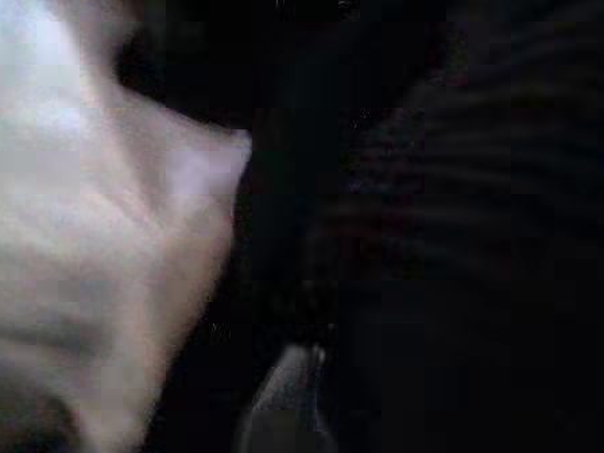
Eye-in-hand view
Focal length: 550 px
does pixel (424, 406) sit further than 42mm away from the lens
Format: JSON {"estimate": true}
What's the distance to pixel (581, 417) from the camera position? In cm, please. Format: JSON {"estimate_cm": 6.0}
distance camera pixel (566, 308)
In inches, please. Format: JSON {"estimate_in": 2.6}
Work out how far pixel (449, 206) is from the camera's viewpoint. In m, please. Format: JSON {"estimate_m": 0.074}
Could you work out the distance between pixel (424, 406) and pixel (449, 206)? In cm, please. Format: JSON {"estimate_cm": 2.7}
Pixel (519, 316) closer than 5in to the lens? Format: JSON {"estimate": true}
